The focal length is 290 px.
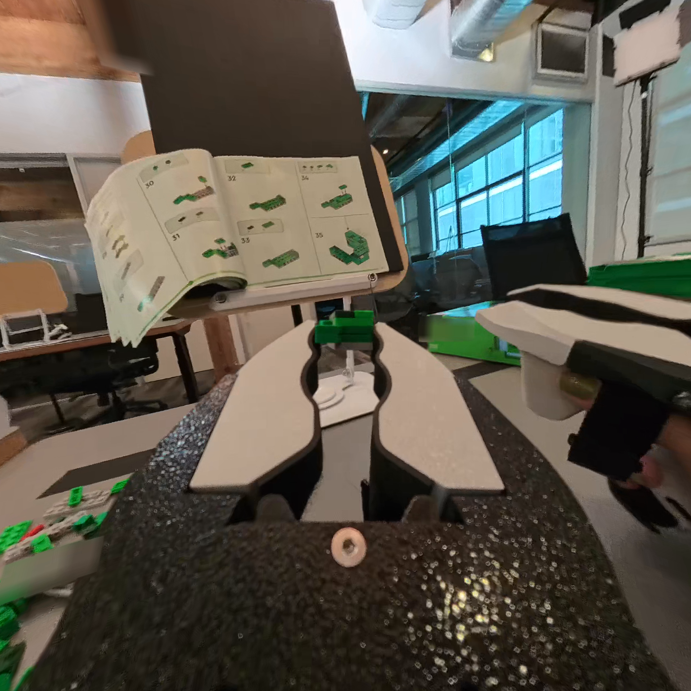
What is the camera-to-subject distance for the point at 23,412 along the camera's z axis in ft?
9.608

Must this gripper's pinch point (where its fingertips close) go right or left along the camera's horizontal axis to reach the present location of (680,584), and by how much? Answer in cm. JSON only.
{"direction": "right", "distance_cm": 16.2}

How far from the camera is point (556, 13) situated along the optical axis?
2.871m

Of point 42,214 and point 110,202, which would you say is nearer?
point 110,202

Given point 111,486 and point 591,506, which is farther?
point 111,486

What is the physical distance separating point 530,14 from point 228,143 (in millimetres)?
4242

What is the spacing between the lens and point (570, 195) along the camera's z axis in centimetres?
360.6

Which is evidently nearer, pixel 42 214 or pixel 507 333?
pixel 507 333

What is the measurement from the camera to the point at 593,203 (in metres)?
3.317

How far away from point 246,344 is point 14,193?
261.3 centimetres

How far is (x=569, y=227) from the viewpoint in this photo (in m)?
1.328

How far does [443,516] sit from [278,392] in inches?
2.11

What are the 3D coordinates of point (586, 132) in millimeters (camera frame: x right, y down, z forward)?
(2773, -2446, 3331)

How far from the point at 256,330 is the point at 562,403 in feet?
12.472

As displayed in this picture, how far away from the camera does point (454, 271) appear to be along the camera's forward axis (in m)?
3.782

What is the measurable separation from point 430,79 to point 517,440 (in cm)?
351.4

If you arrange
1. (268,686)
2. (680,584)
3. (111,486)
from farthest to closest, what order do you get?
1. (111,486)
2. (680,584)
3. (268,686)

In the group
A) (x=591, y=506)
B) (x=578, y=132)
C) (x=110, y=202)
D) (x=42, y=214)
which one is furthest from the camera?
(x=578, y=132)

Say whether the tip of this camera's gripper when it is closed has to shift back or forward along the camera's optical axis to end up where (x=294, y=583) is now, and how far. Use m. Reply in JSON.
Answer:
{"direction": "back", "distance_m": 0.099}

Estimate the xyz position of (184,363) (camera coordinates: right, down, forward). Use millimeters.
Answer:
(-977, 108, 1755)

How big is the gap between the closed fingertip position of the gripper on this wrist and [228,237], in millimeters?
239

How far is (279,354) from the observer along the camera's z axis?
0.104 m

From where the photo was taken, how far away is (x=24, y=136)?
2.703 meters

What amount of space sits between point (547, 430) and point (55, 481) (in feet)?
1.673

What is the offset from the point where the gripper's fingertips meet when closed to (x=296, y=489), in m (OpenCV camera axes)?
(-0.013, 0.045, -0.072)

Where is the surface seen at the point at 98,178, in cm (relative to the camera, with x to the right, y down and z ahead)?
(-252.5, -170.7, 296.7)

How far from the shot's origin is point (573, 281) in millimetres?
1283
